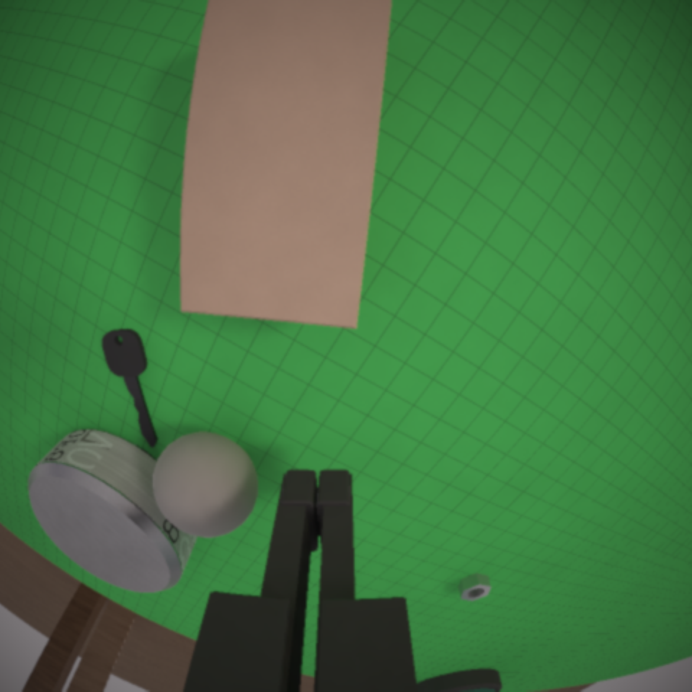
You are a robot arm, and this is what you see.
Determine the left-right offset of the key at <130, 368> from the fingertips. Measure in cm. Maybe 7.4 cm left.
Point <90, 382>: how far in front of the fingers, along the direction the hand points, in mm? 28 mm ahead.
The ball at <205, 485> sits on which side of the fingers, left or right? I'd say left.
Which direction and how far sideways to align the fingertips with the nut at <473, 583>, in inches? Looks like 3.1 in right.
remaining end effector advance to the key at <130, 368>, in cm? Roughly 2.4 cm.
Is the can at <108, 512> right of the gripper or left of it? Should be left.
